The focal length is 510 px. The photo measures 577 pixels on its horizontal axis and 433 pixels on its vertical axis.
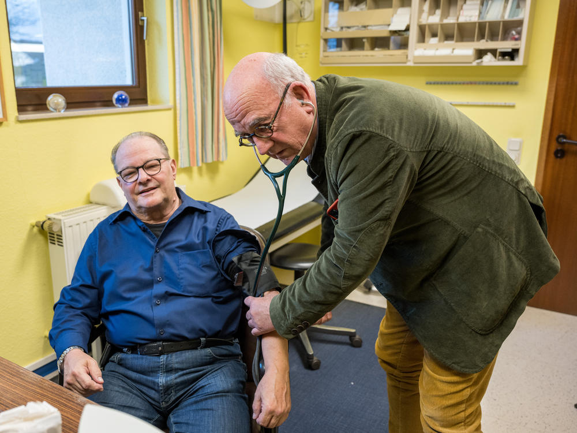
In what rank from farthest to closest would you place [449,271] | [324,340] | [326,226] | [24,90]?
[324,340]
[24,90]
[326,226]
[449,271]

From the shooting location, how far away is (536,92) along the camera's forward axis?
9.71ft

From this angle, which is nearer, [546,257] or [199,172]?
[546,257]

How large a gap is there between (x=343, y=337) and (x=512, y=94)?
1.74 meters

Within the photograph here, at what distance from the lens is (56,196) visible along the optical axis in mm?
2244

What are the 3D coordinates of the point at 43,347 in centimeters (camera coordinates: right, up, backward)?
(-111, -60, -232)

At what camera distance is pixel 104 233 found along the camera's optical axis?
1.65 metres

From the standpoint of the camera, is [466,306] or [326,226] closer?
[466,306]

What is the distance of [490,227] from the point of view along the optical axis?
1.18 m

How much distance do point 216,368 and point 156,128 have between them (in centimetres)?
160

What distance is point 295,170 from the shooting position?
11.4 ft

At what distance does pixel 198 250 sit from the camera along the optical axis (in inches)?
64.1

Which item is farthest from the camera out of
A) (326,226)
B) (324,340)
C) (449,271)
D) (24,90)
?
(324,340)

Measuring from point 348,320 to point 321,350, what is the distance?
380mm

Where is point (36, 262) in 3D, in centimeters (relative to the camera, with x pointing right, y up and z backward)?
(-109, -20, -222)

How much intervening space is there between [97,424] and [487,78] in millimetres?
3011

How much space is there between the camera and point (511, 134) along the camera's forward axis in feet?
10.1

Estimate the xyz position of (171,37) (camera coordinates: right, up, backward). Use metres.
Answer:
(-0.62, 0.95, -2.72)

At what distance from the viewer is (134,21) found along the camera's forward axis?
268 centimetres

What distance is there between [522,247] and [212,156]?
2.16m

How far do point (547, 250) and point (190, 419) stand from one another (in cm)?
100

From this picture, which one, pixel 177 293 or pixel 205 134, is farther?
pixel 205 134

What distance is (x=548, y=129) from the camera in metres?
2.93
